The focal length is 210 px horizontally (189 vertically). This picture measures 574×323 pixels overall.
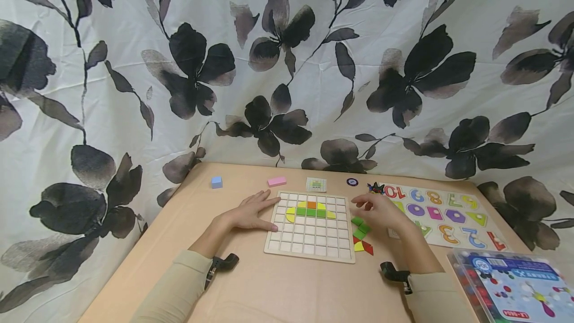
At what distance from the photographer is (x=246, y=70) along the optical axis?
0.547 m

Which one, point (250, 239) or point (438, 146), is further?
point (438, 146)

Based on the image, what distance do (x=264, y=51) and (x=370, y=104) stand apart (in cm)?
32.4

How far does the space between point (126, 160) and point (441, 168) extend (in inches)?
35.17

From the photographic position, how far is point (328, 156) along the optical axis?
2.391 feet

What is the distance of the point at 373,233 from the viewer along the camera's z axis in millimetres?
565

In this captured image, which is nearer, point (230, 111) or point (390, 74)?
point (390, 74)

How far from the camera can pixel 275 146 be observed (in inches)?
27.99

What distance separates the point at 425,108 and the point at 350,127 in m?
0.200

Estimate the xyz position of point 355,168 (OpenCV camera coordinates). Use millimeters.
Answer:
(240, 29, 750)

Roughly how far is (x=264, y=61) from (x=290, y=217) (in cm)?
45.8

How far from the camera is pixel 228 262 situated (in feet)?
1.525

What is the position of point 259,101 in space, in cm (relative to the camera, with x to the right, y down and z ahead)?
(-8.4, -19.8, 62.0)

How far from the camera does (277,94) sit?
23.69 inches

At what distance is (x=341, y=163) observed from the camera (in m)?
0.735

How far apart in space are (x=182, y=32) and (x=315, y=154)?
1.678 ft

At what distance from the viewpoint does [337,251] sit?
20.50 inches

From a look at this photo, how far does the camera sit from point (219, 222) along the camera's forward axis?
1.636 feet

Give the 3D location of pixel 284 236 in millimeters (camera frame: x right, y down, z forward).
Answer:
(-9, 220, 551)

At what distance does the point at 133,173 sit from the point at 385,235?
2.169 feet
